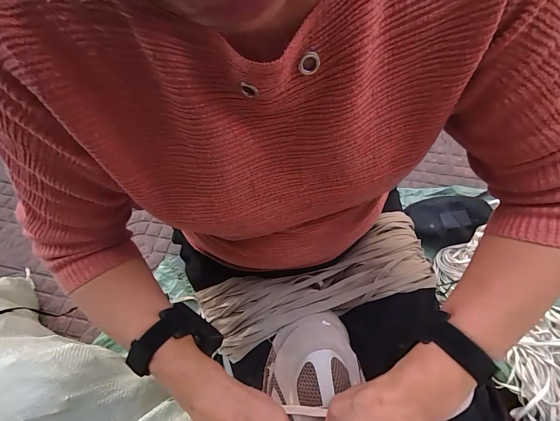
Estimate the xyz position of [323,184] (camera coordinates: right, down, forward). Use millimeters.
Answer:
(37, -23, 265)

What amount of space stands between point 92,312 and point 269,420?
19.6 cm

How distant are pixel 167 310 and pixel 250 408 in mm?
126

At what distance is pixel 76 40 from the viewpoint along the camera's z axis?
0.171m

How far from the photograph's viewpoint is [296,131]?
0.750 feet

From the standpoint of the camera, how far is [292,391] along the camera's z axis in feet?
1.127

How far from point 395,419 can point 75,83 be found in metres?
0.338

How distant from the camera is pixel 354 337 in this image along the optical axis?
1.301ft

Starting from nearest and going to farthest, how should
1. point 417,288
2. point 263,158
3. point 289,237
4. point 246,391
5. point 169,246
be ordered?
point 263,158 → point 246,391 → point 289,237 → point 417,288 → point 169,246

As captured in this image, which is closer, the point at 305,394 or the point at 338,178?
the point at 338,178

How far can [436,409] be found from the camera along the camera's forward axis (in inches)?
9.91

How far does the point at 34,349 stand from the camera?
0.479 metres

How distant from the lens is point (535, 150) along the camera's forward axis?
222 mm

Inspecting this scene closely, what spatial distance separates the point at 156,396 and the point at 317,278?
34.3 cm

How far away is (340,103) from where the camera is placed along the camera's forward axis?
7.98 inches

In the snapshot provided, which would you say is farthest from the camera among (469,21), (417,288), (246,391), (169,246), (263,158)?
(169,246)

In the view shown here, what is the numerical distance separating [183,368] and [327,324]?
172 millimetres

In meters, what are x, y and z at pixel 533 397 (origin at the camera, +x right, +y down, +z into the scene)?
(0.512, 0.376, 0.618)

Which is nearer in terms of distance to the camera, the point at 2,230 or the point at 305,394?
the point at 305,394

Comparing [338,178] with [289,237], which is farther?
[289,237]

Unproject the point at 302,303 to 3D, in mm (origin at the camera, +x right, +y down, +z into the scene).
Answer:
(29, 121, 397)

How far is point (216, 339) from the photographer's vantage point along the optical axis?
0.353 metres

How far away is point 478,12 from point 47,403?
63.3cm
